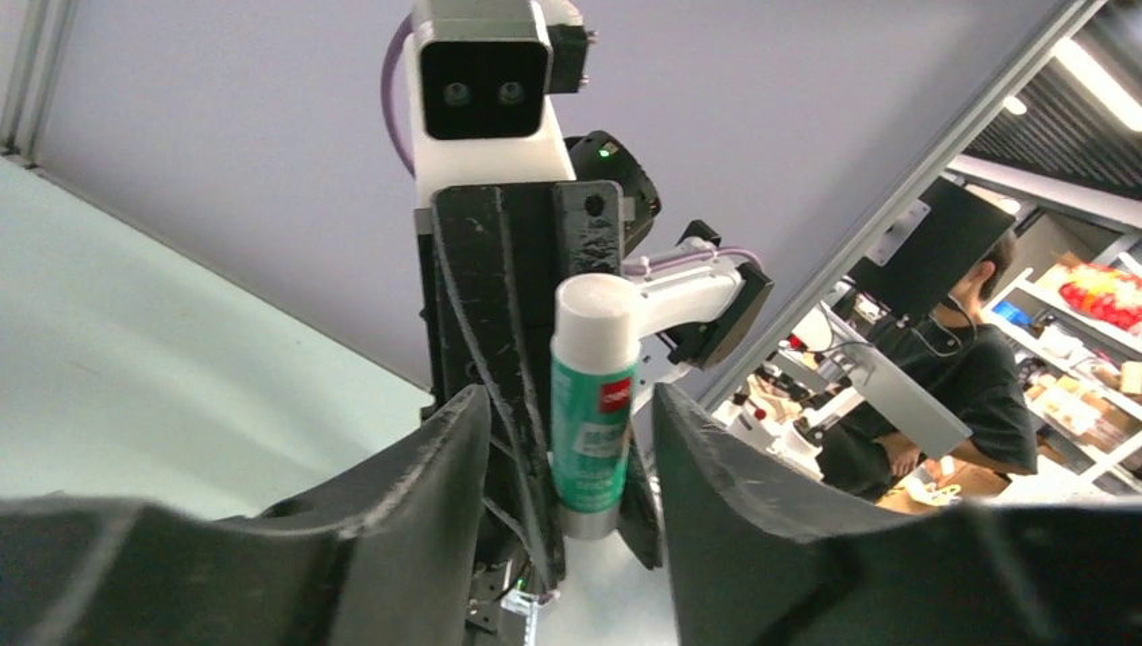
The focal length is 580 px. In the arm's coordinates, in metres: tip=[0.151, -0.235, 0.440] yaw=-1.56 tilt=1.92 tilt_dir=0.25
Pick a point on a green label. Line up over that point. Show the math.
Green label: at (593, 397)
Where the gripper would land: (559, 410)
Gap right in the picture ~ 0.001 m
Gap up in the picture ~ -0.010 m, after correcting for the viewing angle (in raw pixels, the point is above the landing spot)
Picture right, in the arm's axes = (cos(yaw), sin(yaw)) = (cos(-1.56), sin(-1.56)) = (0.011, -1.000)
Picture up, in the arm's axes = (-sin(yaw), cos(yaw)) = (1.000, 0.011)
Move = gap right * picture right + gap up * picture up = 0.001 * (0.011, -1.000) + (-0.010) * (1.000, 0.011) = (-0.010, -0.001) m
New position = tip + move = (0.151, -0.235) + (-0.010, -0.001) = (0.141, -0.236) m
Length of the move = sqrt((-0.010)**2 + (-0.001)**2) = 0.010 m
Lined up before the move (within 0.02 m)? 0.010 < 0.02, so yes
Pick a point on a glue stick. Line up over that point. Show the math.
Glue stick: at (597, 296)
Where the gripper would land: (559, 410)
Gap right in the picture ~ -0.011 m, after correcting for the viewing angle (in raw pixels, the point is right of the landing spot)
Gap up in the picture ~ -0.005 m, after correcting for the viewing angle (in raw pixels, the point is above the landing spot)
Picture right, in the arm's axes = (cos(yaw), sin(yaw)) = (cos(-1.56), sin(-1.56)) = (0.011, -1.000)
Picture up, in the arm's axes = (-sin(yaw), cos(yaw)) = (1.000, 0.011)
Move = gap right * picture right + gap up * picture up = -0.011 * (0.011, -1.000) + (-0.005) * (1.000, 0.011) = (-0.005, 0.011) m
New position = tip + move = (0.151, -0.235) + (-0.005, 0.011) = (0.146, -0.224) m
Length of the move = sqrt((-0.005)**2 + 0.011**2) = 0.012 m
Lined up before the move (within 0.02 m)? 0.012 < 0.02, so yes
